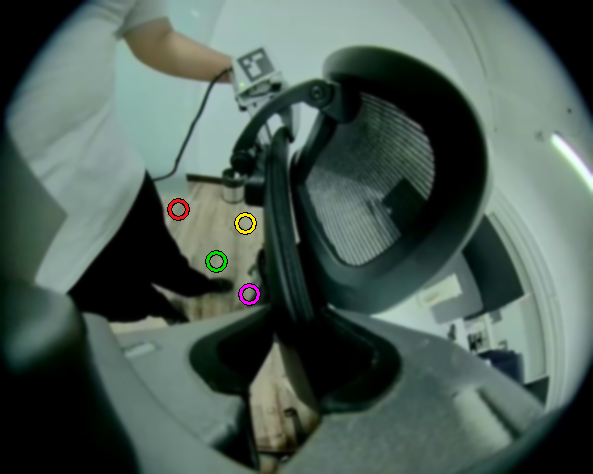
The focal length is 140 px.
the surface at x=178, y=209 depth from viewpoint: 1167 millimetres
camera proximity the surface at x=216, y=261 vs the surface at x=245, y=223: the surface at x=216, y=261
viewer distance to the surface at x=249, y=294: 1023 millimetres
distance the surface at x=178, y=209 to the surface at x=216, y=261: 747 millimetres
